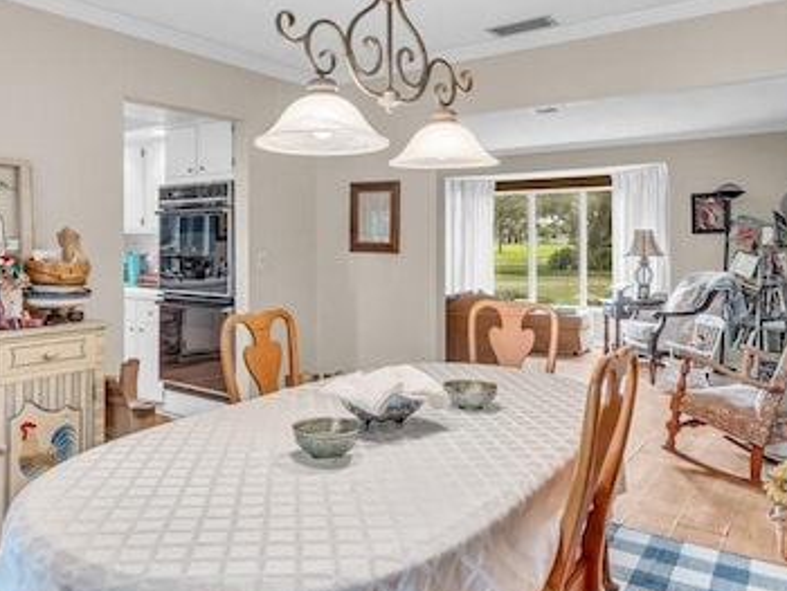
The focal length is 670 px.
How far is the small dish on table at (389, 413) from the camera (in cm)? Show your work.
Edge pixels: (350, 412), (423, 402)
Physical size: about 21.3 cm
Apparent size = sqrt((423 - 350)^2 + (412 - 402)^2) = 74 px
Distance = focal length * physical size / apparent size = 670 * 21.3 / 74 = 192.9 cm
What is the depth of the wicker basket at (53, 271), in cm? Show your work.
Edge pixels: (24, 270), (90, 272)
Physical size: about 28.8 cm
Apparent size = sqrt((90 - 24)^2 + (272 - 270)^2) = 66 px
Distance = focal length * physical size / apparent size = 670 * 28.8 / 66 = 292.4 cm
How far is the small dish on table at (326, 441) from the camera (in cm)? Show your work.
Edge pixels: (292, 431), (360, 431)
Physical size: about 16.5 cm
Apparent size = 360 - 292 = 68 px
Distance = focal length * physical size / apparent size = 670 * 16.5 / 68 = 162.6 cm
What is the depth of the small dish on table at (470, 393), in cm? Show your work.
Edge pixels: (443, 387), (497, 389)
Physical size: about 17.3 cm
Apparent size = sqrt((497 - 443)^2 + (389 - 387)^2) = 54 px
Distance = focal length * physical size / apparent size = 670 * 17.3 / 54 = 214.6 cm
